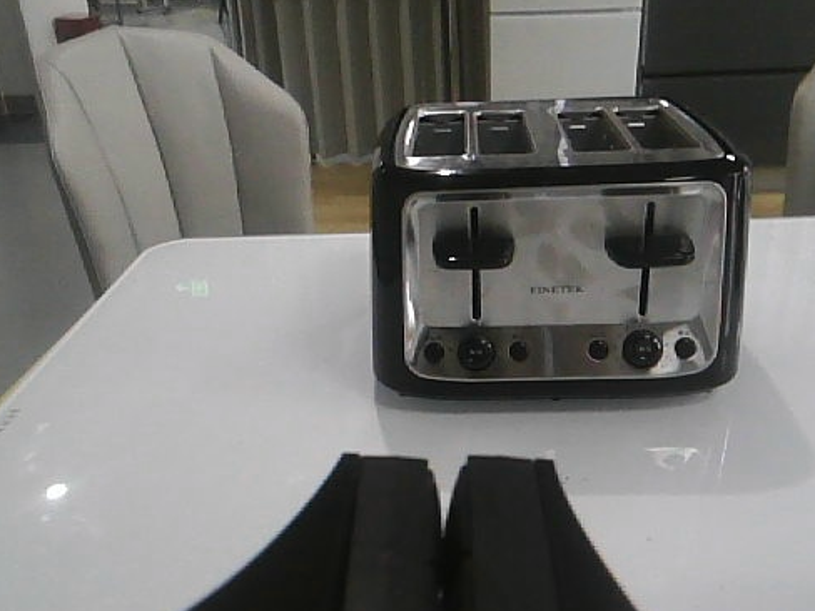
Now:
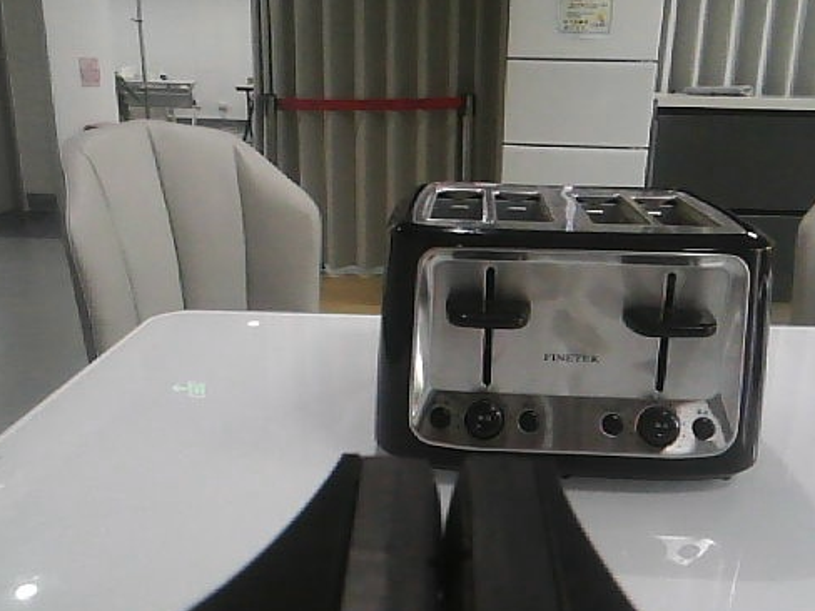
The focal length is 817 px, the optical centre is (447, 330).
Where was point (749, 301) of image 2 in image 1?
[726, 225]
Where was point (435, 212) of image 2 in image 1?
[417, 142]
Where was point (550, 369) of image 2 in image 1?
[537, 302]
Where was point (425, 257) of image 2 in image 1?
[408, 203]
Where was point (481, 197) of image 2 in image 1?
[463, 120]
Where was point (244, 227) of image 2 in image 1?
[229, 135]
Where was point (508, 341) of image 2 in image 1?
[495, 277]
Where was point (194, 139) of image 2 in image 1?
[170, 46]
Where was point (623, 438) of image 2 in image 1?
[609, 362]
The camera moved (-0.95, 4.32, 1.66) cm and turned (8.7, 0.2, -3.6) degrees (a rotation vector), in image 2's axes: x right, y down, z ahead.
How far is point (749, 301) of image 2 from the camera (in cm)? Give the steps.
Match in image 1: (726, 225)
Lens distortion: small
Corrected for the turn = (726, 225) rotated by (-8.7, -0.2, 3.6) degrees = (723, 367)
Shift in y = 367 − 301 = 66 px
Pixels from centre = 367 − 330 = 37 px
Depth = (focal length × move down − pixels from centre × move ahead) / shift = (817 × 4.32 − 37 × 1.66) / 66 = (3529.44 − 61.42) / 66 = 3468.02 / 66 = 52.5 cm
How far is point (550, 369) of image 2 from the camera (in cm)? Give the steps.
Match in image 1: (537, 302)
Lens distortion: small
Corrected for the turn = (537, 302) rotated by (-8.7, -0.2, 3.6) degrees = (532, 432)
Shift in y = 432 − 369 = 63 px
Pixels from centre = 432 − 330 = 102 px
Depth = (focal length × move down − pixels from centre × move ahead) / shift = (817 × 4.32 − 102 × 1.66) / 63 = (3529.44 − 169.32) / 63 = 3360.12 / 63 = 53.3 cm
